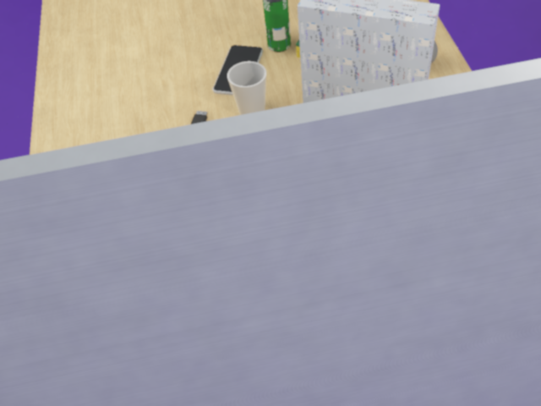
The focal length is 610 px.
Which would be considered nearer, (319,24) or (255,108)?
(319,24)

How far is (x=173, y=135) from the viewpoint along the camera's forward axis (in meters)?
0.436

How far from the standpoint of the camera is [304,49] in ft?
3.394

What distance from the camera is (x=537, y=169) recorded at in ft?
1.733

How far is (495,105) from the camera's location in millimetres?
455

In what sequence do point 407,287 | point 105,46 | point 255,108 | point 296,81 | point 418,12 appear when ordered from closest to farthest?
point 407,287, point 418,12, point 255,108, point 296,81, point 105,46

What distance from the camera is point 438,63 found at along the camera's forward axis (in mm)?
1291

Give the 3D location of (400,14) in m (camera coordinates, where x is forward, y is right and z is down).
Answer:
(0.935, 0.199, -0.289)

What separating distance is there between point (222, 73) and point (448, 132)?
2.978 ft

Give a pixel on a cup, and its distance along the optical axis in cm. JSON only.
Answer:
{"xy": [249, 94], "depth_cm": 116.9}

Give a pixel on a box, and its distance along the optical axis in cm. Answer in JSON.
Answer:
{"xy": [363, 45], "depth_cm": 98.7}

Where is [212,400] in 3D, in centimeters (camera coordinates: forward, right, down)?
(78.1, -7.4, 25.1)

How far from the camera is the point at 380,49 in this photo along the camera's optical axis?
0.982m

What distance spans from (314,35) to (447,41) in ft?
1.519

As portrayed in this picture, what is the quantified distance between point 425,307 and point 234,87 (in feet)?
2.066

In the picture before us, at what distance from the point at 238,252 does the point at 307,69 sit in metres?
0.602

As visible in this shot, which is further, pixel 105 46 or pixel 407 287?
pixel 105 46

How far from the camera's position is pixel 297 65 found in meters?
1.324

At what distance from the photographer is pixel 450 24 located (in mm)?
2754
